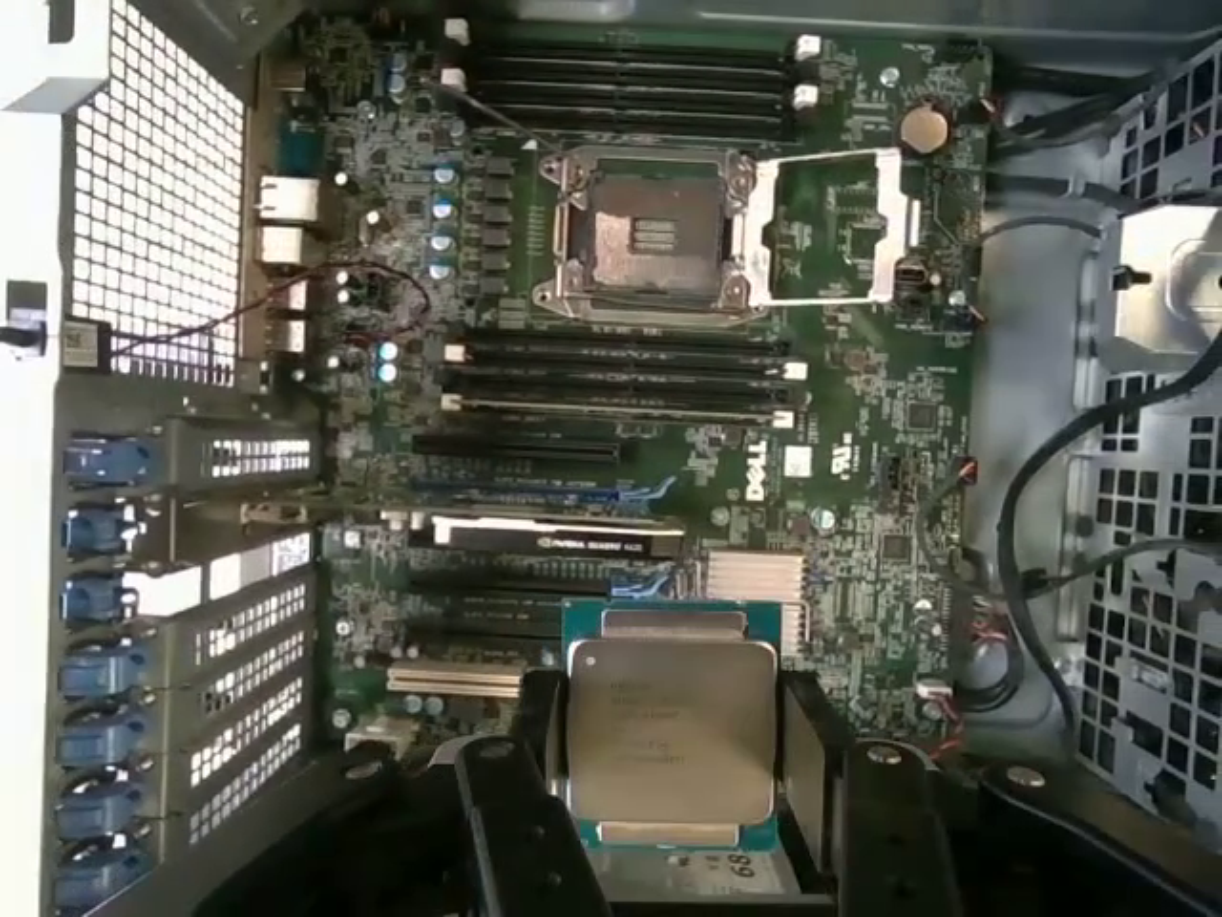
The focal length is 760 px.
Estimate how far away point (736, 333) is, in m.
0.330
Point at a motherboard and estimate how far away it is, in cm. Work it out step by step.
Location: (652, 358)
Endpoints: (291, 379), (969, 392)
Apparent size = √((969 - 291)² + (392 - 379)²) = 678 px
Physical size ≈ 29.5 cm
Depth = focal length · physical size / apparent size = 760 · 29.5 / 678 = 33.1 cm
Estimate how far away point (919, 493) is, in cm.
33.3
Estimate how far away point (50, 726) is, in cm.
18.8
